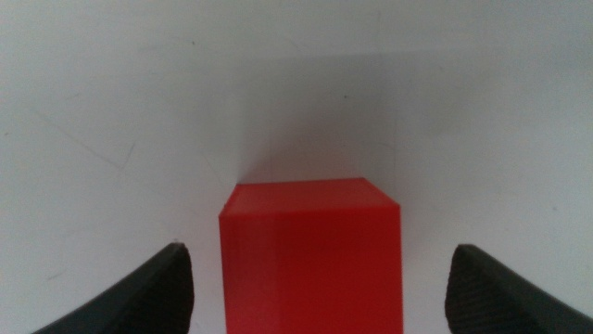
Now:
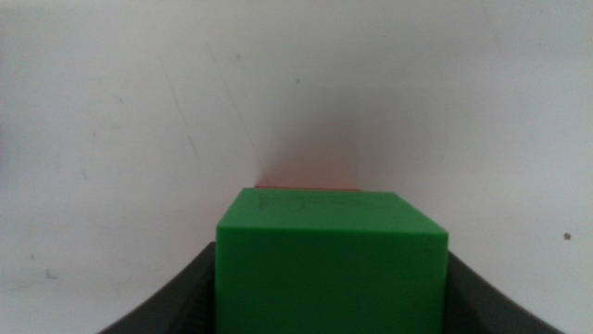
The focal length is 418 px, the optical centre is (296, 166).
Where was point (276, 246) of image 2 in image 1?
moved
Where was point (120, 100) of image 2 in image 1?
out of view
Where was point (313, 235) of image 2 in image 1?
moved
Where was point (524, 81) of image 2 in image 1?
out of view
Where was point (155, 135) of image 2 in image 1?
out of view
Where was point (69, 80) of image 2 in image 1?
out of view
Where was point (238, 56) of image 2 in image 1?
out of view
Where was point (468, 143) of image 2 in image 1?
out of view
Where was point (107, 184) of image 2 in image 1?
out of view
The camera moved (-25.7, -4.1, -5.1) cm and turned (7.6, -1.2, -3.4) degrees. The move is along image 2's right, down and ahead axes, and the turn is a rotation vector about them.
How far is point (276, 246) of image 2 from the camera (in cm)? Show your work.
Same point in image 1: it moved, so can't triangulate
Depth ≈ 9.8 cm
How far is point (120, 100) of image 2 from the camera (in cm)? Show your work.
Same point in image 1: out of view, so can't triangulate
Depth ≈ 19.1 cm
